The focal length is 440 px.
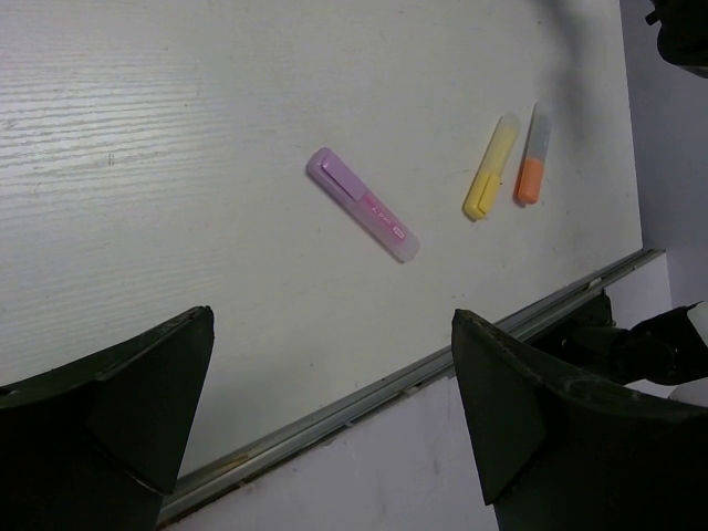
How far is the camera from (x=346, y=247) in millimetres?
341

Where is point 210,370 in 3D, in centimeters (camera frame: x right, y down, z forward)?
(-8.9, 6.6, 28.5)

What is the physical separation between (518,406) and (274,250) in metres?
0.238

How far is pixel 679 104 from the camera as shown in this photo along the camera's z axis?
57.8 centimetres

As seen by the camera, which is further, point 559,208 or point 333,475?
point 559,208

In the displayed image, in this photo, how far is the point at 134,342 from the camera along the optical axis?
109 millimetres

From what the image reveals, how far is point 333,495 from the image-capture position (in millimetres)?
335

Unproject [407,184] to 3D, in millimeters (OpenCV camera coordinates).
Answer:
(53, -73, 373)

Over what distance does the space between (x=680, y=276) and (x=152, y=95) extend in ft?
2.418

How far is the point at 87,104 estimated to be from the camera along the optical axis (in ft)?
0.799

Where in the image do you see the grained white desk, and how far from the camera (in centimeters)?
[166, 133], 26.7 centimeters

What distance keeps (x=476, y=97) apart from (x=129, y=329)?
1.190 ft

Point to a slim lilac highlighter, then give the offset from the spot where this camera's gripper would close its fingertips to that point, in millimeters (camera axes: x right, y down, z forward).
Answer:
(362,204), offset (18, -67, 182)

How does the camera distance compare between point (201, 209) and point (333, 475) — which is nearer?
point (201, 209)

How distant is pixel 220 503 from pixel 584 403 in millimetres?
285

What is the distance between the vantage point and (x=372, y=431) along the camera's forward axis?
0.354m

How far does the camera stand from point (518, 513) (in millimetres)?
91

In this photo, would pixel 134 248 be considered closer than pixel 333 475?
Yes

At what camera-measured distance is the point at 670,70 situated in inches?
22.47
